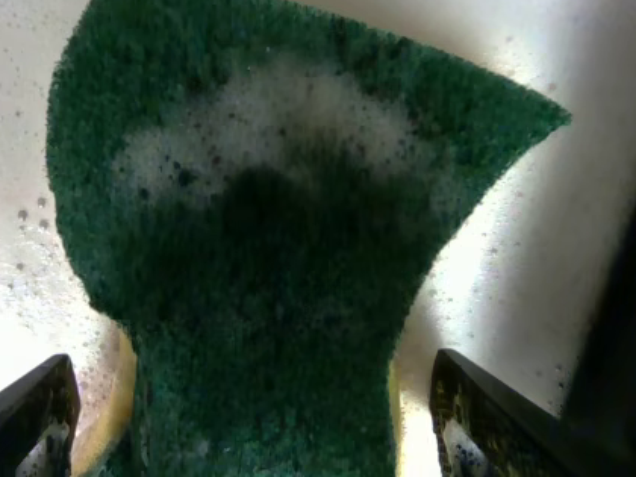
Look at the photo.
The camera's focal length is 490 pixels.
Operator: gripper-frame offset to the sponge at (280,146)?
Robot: 0.2 in to the right, 1.8 in up, 0.2 in forward
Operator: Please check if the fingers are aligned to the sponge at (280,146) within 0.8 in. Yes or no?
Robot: No
